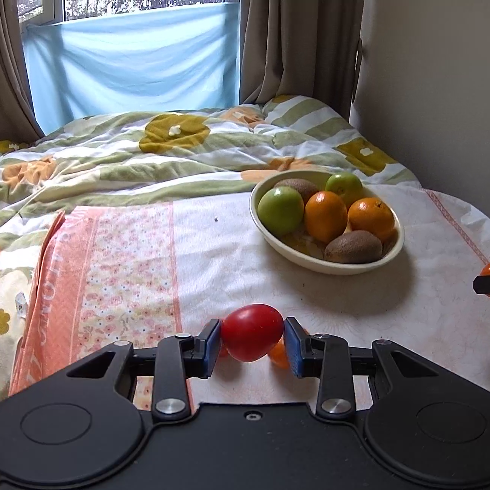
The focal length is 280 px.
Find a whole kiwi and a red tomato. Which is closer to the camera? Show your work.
Whole kiwi: pixel (355, 247), depth ≈ 28.4 cm
Red tomato: pixel (252, 329), depth ≈ 13.8 cm
Compare the depths: 13.8 < 28.4
Closer to the camera: red tomato
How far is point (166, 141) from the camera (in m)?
0.90
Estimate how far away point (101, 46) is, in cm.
96.5
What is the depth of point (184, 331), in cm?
25.4
